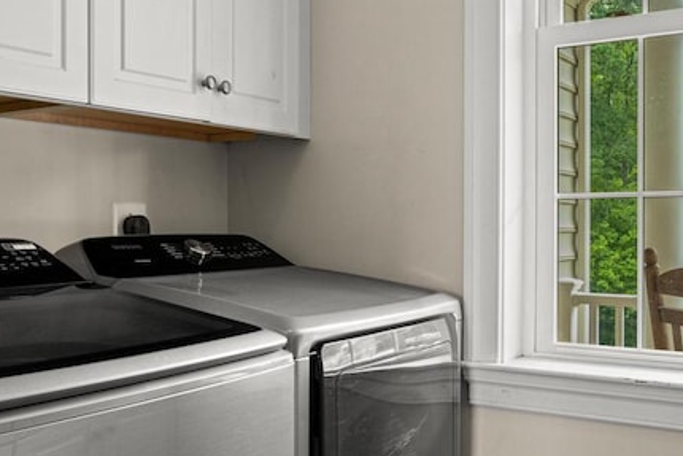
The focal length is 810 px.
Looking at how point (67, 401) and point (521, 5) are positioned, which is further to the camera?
point (521, 5)

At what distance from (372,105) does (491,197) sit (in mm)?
412

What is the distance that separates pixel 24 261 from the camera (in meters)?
1.59

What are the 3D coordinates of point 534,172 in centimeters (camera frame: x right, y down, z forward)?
(48, -14, 201)

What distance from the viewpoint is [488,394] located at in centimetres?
193

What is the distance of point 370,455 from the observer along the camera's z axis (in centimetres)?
158

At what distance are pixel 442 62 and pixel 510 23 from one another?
19 cm

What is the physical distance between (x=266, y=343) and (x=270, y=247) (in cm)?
96

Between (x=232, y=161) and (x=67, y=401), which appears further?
(x=232, y=161)

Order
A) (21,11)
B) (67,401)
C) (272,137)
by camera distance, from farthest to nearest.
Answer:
1. (272,137)
2. (21,11)
3. (67,401)

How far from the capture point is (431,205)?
6.61ft

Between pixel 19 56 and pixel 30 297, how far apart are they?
44cm

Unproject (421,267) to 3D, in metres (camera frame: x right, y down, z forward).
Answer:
(0.20, 0.10, 2.03)

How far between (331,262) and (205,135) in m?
0.50

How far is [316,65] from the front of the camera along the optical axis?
86.5 inches

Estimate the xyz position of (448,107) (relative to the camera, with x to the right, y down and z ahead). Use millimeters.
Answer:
(263, -296, 1981)

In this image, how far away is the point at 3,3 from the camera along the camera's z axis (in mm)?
1426

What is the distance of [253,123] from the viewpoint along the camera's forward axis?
200cm

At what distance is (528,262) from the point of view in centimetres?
201

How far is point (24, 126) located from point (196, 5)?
47 cm

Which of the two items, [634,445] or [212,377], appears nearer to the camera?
[212,377]

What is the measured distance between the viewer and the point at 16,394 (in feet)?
3.13

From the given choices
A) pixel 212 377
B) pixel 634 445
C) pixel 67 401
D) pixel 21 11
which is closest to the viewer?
pixel 67 401
